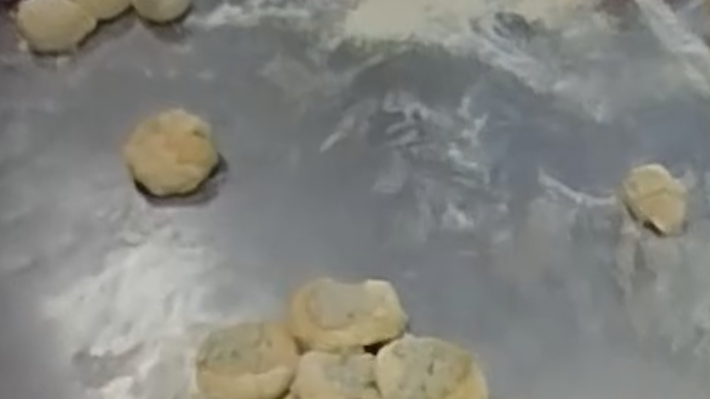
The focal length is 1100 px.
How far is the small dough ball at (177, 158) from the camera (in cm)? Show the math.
Endpoints: (123, 154), (219, 154)
Actual size ~ 6.3 cm
Size in pixels = 219 - 123 = 96 px
Depth = focal length * actual size / size in pixels = 1100 * 6.3 / 96 = 72.2 cm
